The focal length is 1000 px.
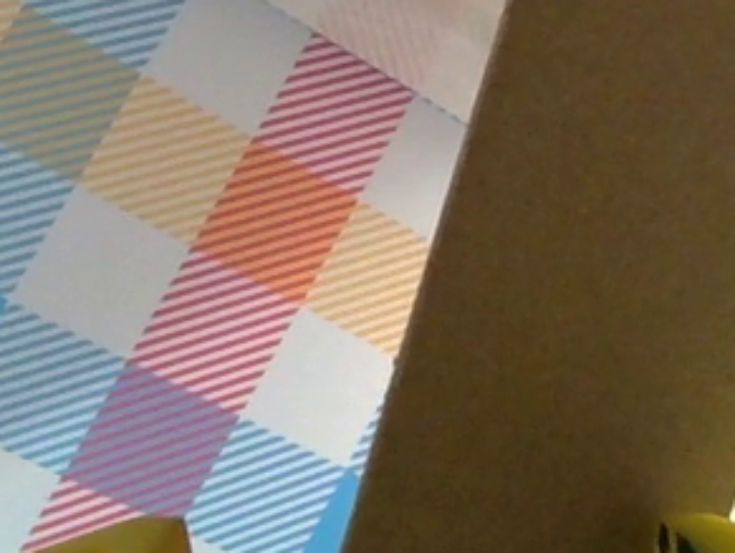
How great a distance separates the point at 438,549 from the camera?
3.22 inches

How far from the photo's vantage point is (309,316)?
71.6cm

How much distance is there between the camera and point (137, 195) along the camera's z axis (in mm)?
679

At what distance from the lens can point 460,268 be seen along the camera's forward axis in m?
0.074

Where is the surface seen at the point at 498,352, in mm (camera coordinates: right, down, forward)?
(10, 6, 79)

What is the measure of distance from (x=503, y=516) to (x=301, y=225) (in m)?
0.630

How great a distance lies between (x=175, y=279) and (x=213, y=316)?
0.122 feet

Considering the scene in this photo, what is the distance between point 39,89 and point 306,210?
0.649 feet

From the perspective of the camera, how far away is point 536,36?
7.3cm

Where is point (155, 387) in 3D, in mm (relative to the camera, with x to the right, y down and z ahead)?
(-144, 75, 694)

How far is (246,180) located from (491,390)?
2.063 feet

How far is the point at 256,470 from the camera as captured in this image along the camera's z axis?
0.716 m

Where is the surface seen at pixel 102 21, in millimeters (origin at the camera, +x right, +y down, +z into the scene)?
(-178, -173, 663)

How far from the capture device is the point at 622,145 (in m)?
0.081

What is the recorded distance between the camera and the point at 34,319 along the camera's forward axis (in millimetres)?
670

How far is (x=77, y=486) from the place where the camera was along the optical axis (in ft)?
2.253

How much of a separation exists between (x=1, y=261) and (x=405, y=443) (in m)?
0.633
